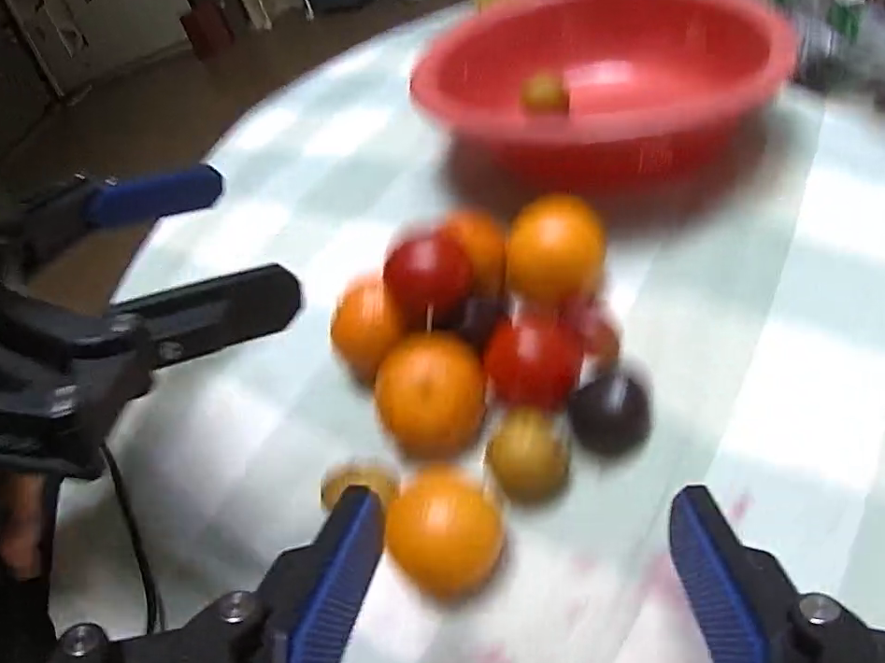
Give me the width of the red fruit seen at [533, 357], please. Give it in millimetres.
31 mm.
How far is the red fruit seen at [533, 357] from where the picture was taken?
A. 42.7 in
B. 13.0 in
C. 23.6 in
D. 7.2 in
D
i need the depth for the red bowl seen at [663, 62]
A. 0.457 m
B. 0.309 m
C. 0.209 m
B
